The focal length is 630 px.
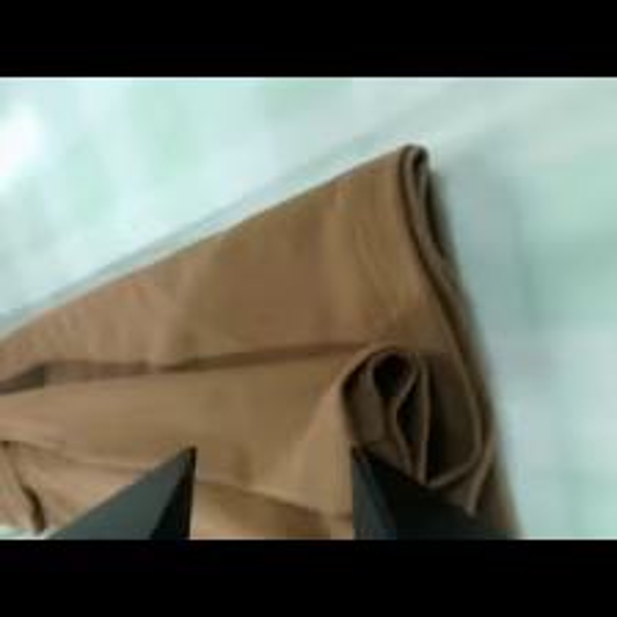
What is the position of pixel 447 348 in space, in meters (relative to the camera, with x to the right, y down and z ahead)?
(0.053, 0.002, 0.186)

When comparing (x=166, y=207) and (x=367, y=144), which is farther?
(x=166, y=207)

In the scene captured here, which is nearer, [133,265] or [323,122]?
[323,122]

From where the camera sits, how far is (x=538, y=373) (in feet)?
0.561

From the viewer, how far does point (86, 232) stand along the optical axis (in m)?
0.341

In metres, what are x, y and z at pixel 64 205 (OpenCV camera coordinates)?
(-0.113, -0.076, 0.351)

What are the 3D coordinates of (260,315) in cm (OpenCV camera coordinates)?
(-0.3, -1.0, 24.0)

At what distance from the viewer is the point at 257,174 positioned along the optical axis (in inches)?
8.99

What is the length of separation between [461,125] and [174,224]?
0.144 m

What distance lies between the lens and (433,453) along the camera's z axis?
200 mm

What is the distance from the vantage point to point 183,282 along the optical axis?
0.266 metres

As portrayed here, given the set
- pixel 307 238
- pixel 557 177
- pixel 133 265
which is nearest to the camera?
pixel 557 177

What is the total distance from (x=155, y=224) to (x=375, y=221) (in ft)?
0.427

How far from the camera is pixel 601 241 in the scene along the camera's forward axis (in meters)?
0.149

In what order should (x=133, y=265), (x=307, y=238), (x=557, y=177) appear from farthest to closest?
(x=133, y=265) → (x=307, y=238) → (x=557, y=177)

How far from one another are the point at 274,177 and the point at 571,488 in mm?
137

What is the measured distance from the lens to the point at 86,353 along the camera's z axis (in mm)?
352

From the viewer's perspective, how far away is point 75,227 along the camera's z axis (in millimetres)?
349

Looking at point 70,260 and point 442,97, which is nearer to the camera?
point 442,97

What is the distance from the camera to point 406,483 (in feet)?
0.541

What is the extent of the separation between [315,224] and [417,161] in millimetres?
43

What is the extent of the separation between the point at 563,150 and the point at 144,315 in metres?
0.197
